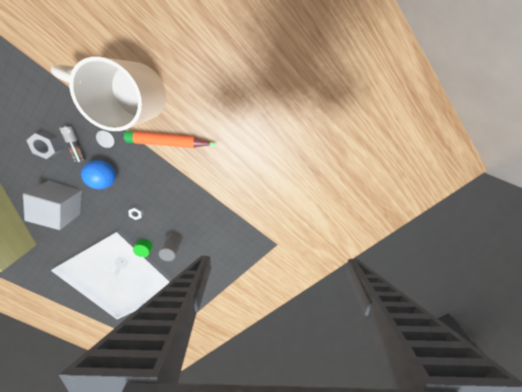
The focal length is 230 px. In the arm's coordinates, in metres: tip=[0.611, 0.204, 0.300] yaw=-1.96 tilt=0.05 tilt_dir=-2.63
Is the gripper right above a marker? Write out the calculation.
Marker: at (165, 140)
Spot straight below the gripper: (264, 152)
Offset right in the image ≈ -0.143 m
Offset up in the image ≈ 0.025 m
Image right, in the arm's axes = (cos(yaw), sin(yaw)) = (cos(-1.96), sin(-1.96)) = (-0.379, -0.925)
Image up, in the arm's axes = (-sin(yaw), cos(yaw)) = (0.925, -0.379)
Move = offset right · image right + offset up · image up = -0.143 · (-0.379, -0.925) + 0.025 · (0.925, -0.379) = (0.077, 0.123) m
New position = tip + move = (0.611, 0.204) + (0.077, 0.123) = (0.688, 0.327) m
Length of the move = √(0.077² + 0.123²) = 0.145 m
Lined up (within 0.02 m)? 0.145 ≥ 0.02, so no
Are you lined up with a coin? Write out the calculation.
Coin: at (105, 139)
Spot straight below the gripper: (264, 152)
Offset right in the image ≈ -0.236 m
Offset up in the image ≈ 0.022 m
Image right, in the arm's axes = (cos(yaw), sin(yaw)) = (cos(-1.96), sin(-1.96)) = (-0.379, -0.925)
Image up, in the arm's axes = (-sin(yaw), cos(yaw)) = (0.925, -0.379)
Move = offset right · image right + offset up · image up = -0.236 · (-0.379, -0.925) + 0.022 · (0.925, -0.379) = (0.110, 0.210) m
New position = tip + move = (0.611, 0.204) + (0.110, 0.210) = (0.721, 0.414) m
Length of the move = √(0.110² + 0.210²) = 0.237 m
Lined up (within 0.02 m)? 0.237 ≥ 0.02, so no
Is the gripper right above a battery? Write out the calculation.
Battery: at (72, 143)
Spot straight below the gripper: (264, 152)
Offset right in the image ≈ -0.278 m
Offset up in the image ≈ 0.019 m
Image right, in the arm's axes = (cos(yaw), sin(yaw)) = (cos(-1.96), sin(-1.96)) = (-0.379, -0.925)
Image up, in the arm's axes = (-sin(yaw), cos(yaw)) = (0.925, -0.379)
Move = offset right · image right + offset up · image up = -0.278 · (-0.379, -0.925) + 0.019 · (0.925, -0.379) = (0.123, 0.250) m
New position = tip + move = (0.611, 0.204) + (0.123, 0.250) = (0.734, 0.454) m
Length of the move = √(0.123² + 0.250²) = 0.279 m
Lined up (within 0.02 m)? 0.279 ≥ 0.02, so no
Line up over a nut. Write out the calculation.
Nut: at (138, 211)
Spot straight below the gripper: (264, 152)
Offset right in the image ≈ -0.212 m
Offset up in the image ≈ -0.097 m
Image right, in the arm's axes = (cos(yaw), sin(yaw)) = (cos(-1.96), sin(-1.96)) = (-0.379, -0.925)
Image up, in the arm's axes = (-sin(yaw), cos(yaw)) = (0.925, -0.379)
Move = offset right · image right + offset up · image up = -0.212 · (-0.379, -0.925) + (-0.097) · (0.925, -0.379) = (-0.009, 0.233) m
New position = tip + move = (0.611, 0.204) + (-0.009, 0.233) = (0.602, 0.437) m
Length of the move = √((-0.009)² + 0.233²) = 0.233 m
Lined up to begin with (within 0.02 m)? 0.233 ≥ 0.02, so no
